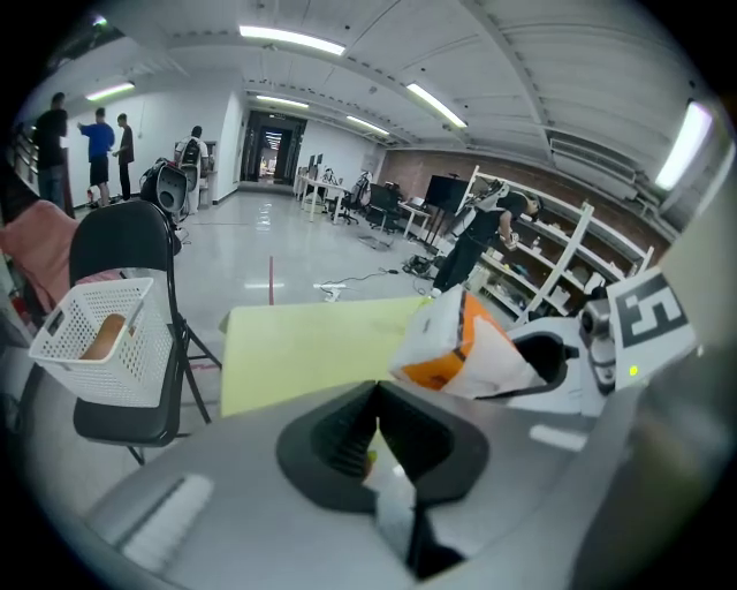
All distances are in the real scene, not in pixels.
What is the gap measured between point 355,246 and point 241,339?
2.351 meters

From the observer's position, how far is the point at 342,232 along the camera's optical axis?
2988 mm

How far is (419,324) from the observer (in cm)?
15.2

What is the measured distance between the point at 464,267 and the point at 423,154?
14.691ft

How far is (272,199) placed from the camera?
12.521ft

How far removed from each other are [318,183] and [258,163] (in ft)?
12.728

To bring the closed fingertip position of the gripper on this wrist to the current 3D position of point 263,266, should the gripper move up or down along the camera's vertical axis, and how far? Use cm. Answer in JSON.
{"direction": "up", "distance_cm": 32.1}

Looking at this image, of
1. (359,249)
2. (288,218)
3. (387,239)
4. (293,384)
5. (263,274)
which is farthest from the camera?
(387,239)

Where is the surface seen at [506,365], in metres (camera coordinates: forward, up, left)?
(0.109, -0.055, -0.101)

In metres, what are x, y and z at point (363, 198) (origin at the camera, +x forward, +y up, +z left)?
(3.505, 2.108, 0.241)

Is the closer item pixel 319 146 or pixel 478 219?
pixel 478 219

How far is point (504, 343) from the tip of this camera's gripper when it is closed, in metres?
0.096

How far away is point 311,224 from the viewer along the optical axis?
2899mm

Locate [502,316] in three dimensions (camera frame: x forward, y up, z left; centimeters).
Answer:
(218.5, -30.9, -186.5)

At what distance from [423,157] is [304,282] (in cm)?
514.7

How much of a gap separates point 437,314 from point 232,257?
199.0 cm

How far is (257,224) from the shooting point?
2270 mm

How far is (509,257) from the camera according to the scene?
2591 mm

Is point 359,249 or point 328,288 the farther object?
point 359,249

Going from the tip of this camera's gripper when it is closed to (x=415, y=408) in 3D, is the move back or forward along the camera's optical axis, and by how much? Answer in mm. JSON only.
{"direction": "back", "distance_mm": 40}

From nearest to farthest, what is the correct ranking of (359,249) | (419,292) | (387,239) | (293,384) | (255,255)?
(293,384)
(255,255)
(419,292)
(359,249)
(387,239)

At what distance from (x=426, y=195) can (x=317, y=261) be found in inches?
133.72

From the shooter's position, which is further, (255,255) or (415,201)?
(415,201)

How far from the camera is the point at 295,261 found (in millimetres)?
1727

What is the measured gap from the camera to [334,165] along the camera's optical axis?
4545 mm

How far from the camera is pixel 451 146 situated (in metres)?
3.351

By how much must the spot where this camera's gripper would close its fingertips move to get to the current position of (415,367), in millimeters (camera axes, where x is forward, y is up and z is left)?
(12, 0, -22)
